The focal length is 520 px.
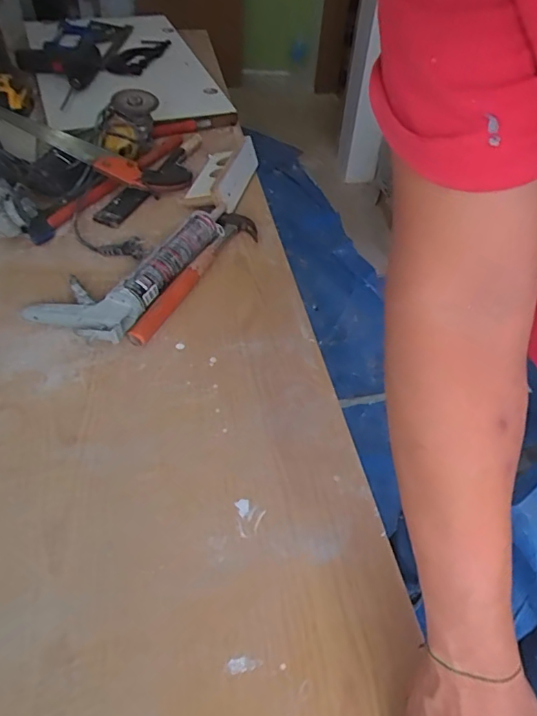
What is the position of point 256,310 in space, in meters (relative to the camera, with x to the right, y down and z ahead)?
(-0.018, -0.070, 0.774)

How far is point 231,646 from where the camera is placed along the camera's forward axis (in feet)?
1.549

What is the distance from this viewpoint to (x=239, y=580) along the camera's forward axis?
511 millimetres

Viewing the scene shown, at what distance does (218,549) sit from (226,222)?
55.5 centimetres

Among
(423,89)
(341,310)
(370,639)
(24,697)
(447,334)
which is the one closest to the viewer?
(423,89)

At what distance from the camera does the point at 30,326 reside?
698 millimetres

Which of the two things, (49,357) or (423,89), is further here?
(49,357)

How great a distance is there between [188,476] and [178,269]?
32.6 centimetres

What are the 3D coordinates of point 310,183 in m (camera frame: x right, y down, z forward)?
(0.176, -0.739, 2.197)

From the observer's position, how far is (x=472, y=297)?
10.74 inches

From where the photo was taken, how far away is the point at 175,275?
0.764 m

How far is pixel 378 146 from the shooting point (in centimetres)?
203.3

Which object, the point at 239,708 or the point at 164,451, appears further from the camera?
the point at 164,451

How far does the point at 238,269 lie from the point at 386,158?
1.539m

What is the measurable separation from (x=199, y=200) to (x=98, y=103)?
21.41 inches

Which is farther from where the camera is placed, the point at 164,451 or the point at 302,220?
the point at 302,220

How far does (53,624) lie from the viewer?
0.472 meters

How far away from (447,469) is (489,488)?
1.10 inches

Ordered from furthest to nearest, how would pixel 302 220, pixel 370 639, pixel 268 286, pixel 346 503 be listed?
pixel 302 220 → pixel 268 286 → pixel 346 503 → pixel 370 639

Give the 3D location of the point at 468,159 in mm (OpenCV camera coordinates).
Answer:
(90, -89, 233)

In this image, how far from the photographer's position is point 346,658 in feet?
1.535

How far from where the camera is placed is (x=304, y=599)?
50.1 cm

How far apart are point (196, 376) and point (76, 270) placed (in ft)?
0.887
